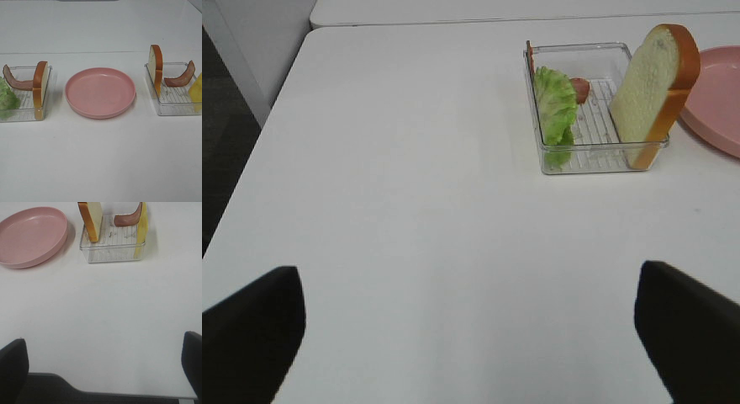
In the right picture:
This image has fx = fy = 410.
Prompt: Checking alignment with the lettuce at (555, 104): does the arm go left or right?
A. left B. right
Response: B. right

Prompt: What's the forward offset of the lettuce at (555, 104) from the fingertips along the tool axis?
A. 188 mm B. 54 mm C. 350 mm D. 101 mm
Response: C. 350 mm

